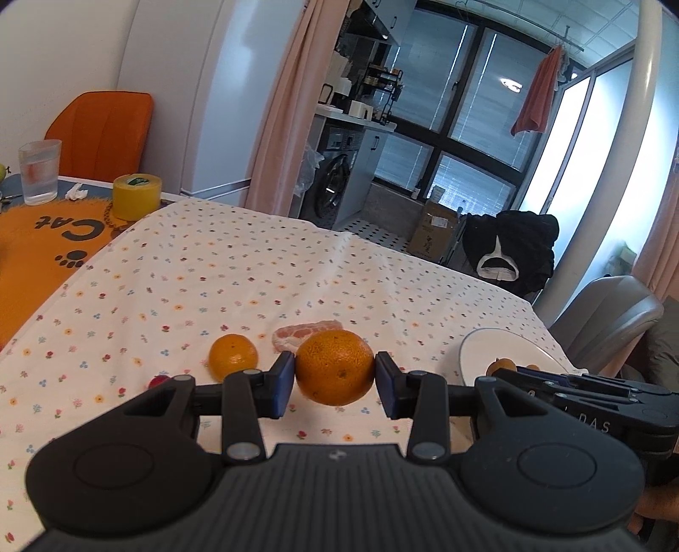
Input: depth of the surface at (x=166, y=128)
A. 80.0 centimeters
B. 172.3 centimeters
Output: A
Input: depth of the flowered cloth @ (x=255, y=272)
A. 37.0 centimeters
B. 17.0 centimeters
C. 7.8 centimeters
D. 3.6 centimeters
Output: A
Input: depth of the large orange @ (x=334, y=367)
A. 65.2 centimeters
B. 14.0 centimeters
C. 6.5 centimeters
D. 30.2 centimeters
Output: B
Input: depth of the surface at (x=403, y=83)
A. 110.4 centimeters
B. 532.3 centimeters
C. 50.3 centimeters
D. 242.4 centimeters
Output: D
Input: depth of the surface at (x=224, y=316)
A. 7.5 centimeters
B. 11.8 centimeters
C. 29.1 centimeters
D. 18.5 centimeters
Output: C
Input: depth of the surface at (x=273, y=210)
A. 206.6 centimeters
B. 127.4 centimeters
C. 335.2 centimeters
D. 78.5 centimeters
Output: B
